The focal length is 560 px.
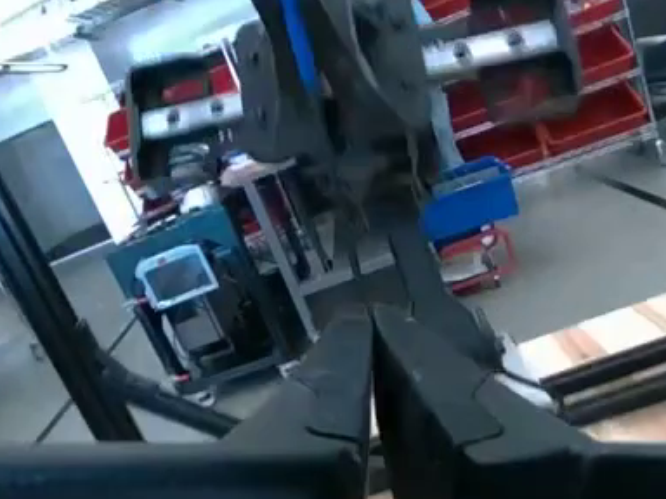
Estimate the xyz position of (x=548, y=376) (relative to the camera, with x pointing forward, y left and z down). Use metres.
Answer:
(0.658, -0.248, 0.147)

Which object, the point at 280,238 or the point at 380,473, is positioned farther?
the point at 280,238

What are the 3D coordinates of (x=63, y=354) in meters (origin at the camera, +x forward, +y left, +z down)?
(0.554, 0.270, 0.105)

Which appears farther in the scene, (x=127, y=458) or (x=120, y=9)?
(x=120, y=9)

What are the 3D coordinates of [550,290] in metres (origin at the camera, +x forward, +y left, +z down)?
(2.530, -0.967, 0.179)

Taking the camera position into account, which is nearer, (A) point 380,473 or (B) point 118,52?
(A) point 380,473

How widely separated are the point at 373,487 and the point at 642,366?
12.56 inches

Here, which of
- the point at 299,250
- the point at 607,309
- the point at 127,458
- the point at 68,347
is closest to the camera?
the point at 127,458

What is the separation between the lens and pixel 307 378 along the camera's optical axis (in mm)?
73

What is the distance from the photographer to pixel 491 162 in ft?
9.063

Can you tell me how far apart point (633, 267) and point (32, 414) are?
333.1cm

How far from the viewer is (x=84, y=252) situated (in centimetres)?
487.3

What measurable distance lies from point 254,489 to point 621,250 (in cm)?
291.1

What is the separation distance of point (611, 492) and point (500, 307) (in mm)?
2625

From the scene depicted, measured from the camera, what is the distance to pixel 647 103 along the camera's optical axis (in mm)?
3284

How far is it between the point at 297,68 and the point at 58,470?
0.161 m

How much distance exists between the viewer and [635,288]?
2287 millimetres

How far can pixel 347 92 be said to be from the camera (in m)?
0.183

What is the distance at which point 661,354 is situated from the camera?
61.7 centimetres

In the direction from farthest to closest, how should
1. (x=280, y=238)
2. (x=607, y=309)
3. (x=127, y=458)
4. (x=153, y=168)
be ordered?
(x=280, y=238) > (x=607, y=309) > (x=153, y=168) > (x=127, y=458)

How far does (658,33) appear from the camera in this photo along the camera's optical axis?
3.320 metres

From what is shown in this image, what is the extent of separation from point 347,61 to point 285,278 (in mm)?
2411

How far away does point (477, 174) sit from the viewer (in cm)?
268.4
